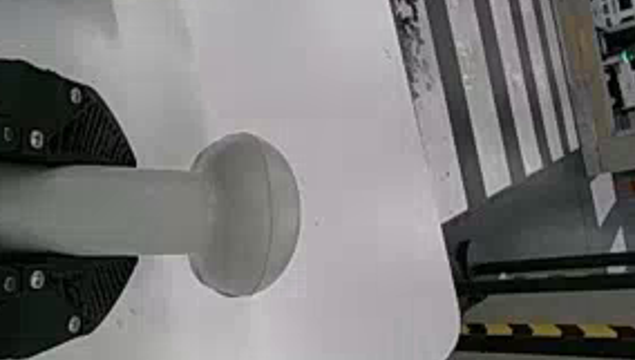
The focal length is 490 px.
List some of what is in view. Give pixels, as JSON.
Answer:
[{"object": "scanner", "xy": [247, 213]}]

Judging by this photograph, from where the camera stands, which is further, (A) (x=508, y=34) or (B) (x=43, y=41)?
(A) (x=508, y=34)

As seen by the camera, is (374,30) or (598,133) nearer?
(374,30)

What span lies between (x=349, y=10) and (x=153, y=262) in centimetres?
31.4

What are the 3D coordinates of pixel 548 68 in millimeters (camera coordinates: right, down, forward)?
(2281, -1102, 5005)

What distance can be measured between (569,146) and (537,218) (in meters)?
1.813

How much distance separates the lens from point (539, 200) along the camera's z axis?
397.2 centimetres

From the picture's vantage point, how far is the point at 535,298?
90.54 inches

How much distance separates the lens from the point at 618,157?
18.925 ft

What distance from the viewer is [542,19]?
16.637ft

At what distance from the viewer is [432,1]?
2.782 m

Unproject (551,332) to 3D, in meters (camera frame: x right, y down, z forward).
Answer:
(0.944, 0.618, 1.990)

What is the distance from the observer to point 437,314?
1.635 feet

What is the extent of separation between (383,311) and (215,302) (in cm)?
18.8

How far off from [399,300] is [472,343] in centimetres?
106.8

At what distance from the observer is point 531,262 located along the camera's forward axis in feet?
7.906

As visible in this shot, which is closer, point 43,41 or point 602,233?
point 43,41

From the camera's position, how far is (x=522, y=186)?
361.0 cm
